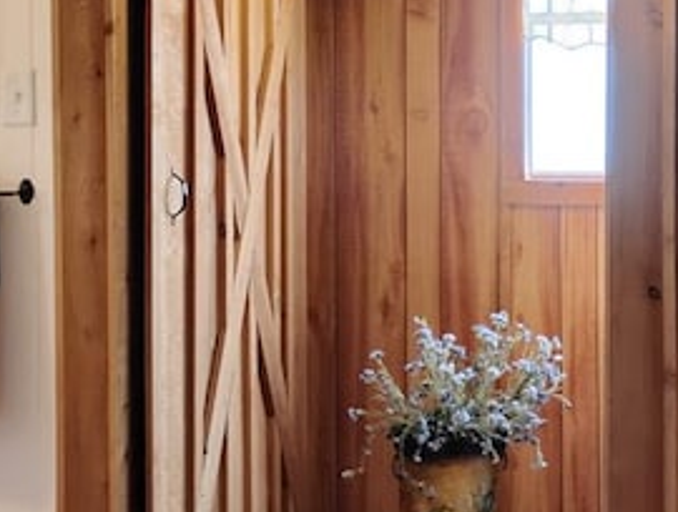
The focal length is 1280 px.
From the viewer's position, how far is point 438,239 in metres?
3.84

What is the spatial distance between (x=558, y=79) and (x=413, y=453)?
1232 mm

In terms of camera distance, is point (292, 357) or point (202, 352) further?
point (292, 357)

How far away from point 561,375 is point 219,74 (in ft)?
4.05

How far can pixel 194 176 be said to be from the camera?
298cm

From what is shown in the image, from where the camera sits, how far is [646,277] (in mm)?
3064

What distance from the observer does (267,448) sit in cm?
359

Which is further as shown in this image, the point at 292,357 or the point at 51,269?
the point at 292,357

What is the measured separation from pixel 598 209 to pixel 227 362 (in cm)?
121

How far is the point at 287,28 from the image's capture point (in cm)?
355

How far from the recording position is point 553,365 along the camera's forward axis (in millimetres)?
3539

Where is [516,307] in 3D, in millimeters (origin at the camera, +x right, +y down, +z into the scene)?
(527, 153, 3799)

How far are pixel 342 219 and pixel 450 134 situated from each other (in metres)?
0.42

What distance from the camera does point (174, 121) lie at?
2.87m

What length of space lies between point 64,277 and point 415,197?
142 cm

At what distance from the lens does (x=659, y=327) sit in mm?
3070

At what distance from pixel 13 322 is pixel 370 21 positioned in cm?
142

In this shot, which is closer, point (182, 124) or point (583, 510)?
point (182, 124)

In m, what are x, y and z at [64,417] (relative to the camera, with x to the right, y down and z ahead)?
(-0.56, 0.33, 2.72)

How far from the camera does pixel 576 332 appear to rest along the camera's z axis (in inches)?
148

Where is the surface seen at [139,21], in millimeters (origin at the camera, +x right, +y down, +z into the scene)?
(-413, -490, 2686)
